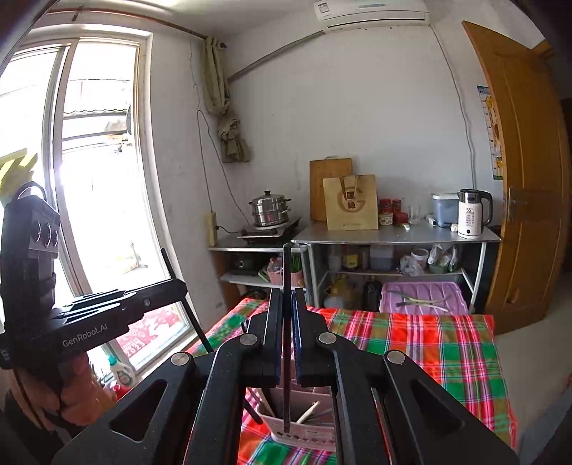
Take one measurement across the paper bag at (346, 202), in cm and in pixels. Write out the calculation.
Actual size ≈ 30.5 cm
Edge pixels: (325, 204), (377, 201)
Size in pixels = √((377 − 325)² + (204 − 201)²) = 52 px
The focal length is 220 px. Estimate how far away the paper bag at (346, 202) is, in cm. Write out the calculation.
Depth = focal length × actual size / size in pixels = 220 × 30.5 / 52 = 129.0 cm
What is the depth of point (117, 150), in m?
2.27
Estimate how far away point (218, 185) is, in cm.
156.4
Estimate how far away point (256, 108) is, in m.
1.53
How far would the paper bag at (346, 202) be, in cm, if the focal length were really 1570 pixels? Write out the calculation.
Depth = focal length × actual size / size in pixels = 1570 × 30.5 / 52 = 920.9 cm
